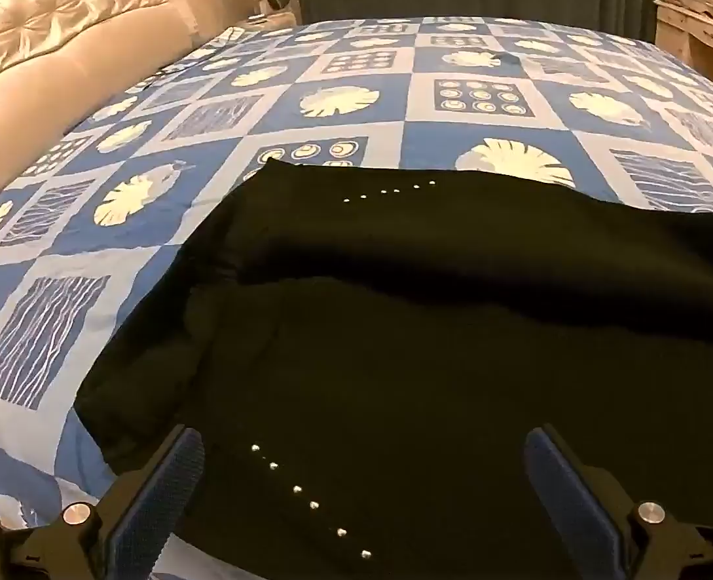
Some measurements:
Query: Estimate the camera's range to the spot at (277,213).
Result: Approximately 34.2 centimeters
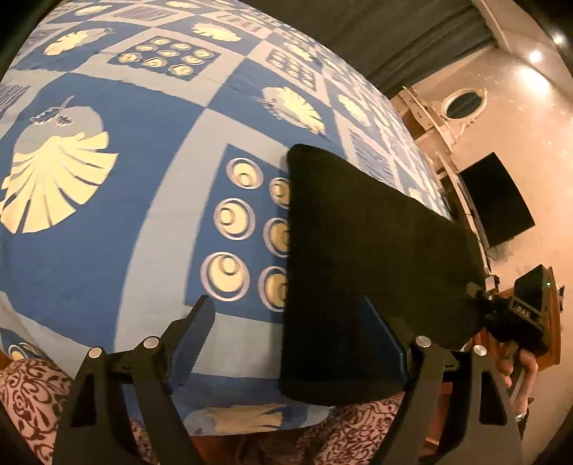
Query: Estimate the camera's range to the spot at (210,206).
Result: Approximately 16.2 centimeters
